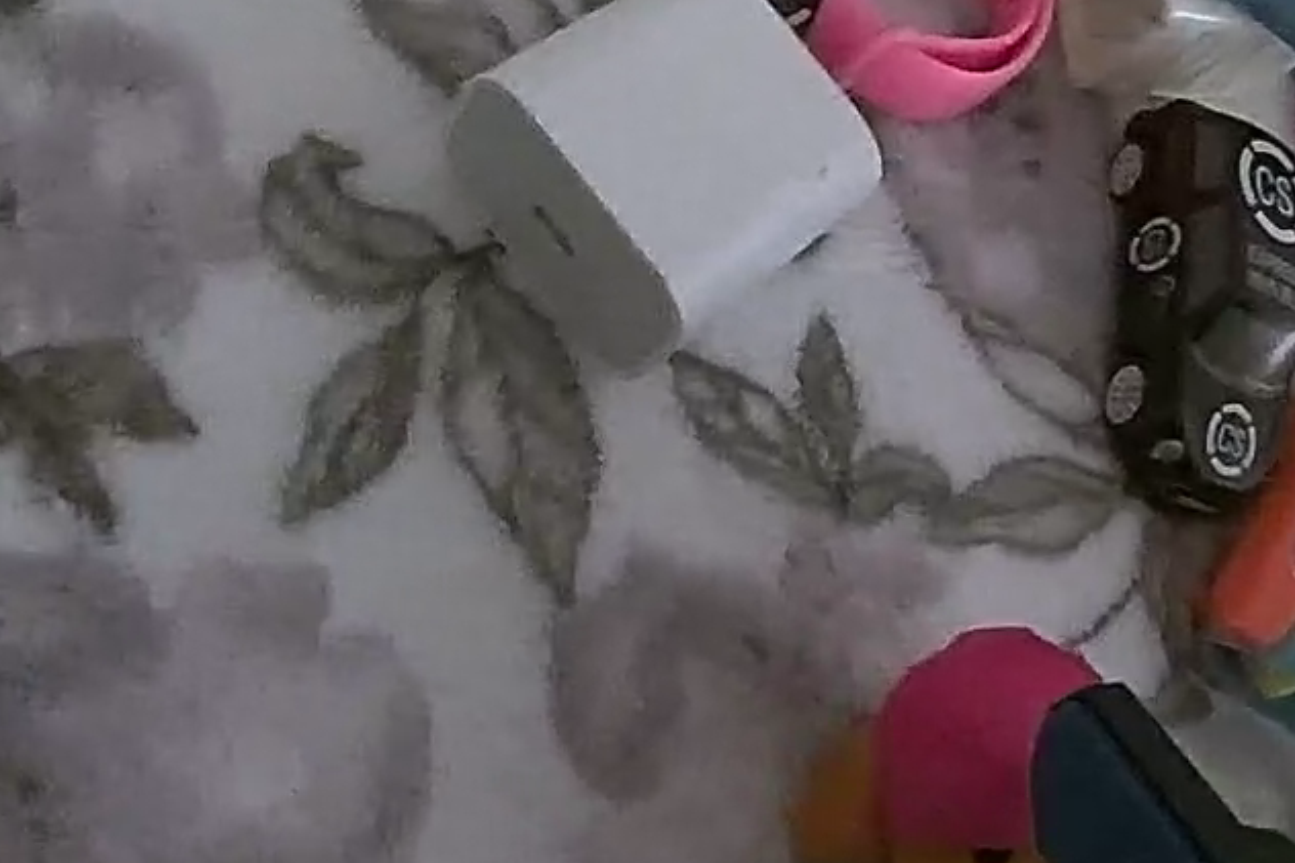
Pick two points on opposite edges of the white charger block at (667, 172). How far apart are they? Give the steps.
Physical span ≈ 4.0 cm
Endpoints: (562, 30), (751, 285)
Span in the image = sqrt((751 - 562)^2 + (285 - 30)^2) = 317 px
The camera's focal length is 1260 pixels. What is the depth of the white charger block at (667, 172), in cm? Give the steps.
Depth = focal length * physical span / span in the image = 1260 * 4.0 / 317 = 15.9 cm
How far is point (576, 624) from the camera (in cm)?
15.8
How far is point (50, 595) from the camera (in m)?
0.142
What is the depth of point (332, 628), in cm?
15.0
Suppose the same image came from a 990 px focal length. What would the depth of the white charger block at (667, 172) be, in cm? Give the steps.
Depth = focal length * physical span / span in the image = 990 * 4.0 / 317 = 12.5 cm
